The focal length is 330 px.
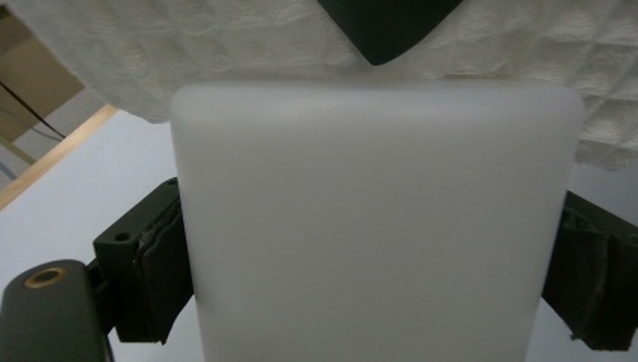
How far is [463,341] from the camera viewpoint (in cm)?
6.6

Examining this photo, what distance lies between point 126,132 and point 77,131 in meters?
0.120

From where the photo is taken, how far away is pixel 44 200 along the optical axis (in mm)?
300

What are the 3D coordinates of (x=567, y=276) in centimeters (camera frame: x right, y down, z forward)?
(5.5, 2.1, 7.2)

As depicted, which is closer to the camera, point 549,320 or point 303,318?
point 303,318

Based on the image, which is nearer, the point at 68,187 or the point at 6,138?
the point at 68,187

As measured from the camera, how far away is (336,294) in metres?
0.063

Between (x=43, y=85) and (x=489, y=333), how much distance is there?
1611 mm

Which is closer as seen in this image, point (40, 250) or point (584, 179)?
point (584, 179)

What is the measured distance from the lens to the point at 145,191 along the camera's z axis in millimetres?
268

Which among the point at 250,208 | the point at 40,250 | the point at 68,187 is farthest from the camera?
the point at 68,187

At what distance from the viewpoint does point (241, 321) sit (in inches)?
2.70

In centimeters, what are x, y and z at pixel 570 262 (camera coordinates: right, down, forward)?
(5.5, 1.8, 7.1)

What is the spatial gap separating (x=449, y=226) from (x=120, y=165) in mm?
320

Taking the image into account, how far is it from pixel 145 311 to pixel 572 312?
93 mm

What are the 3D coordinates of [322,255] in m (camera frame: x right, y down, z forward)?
(0.001, 0.014, 0.061)

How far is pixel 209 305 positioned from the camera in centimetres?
7.2

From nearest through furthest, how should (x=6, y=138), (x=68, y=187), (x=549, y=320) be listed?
1. (x=549, y=320)
2. (x=68, y=187)
3. (x=6, y=138)

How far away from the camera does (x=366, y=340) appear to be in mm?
65

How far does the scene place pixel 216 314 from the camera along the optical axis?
71mm

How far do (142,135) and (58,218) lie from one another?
0.102m

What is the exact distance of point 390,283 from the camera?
0.062m

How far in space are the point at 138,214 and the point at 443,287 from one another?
0.067m
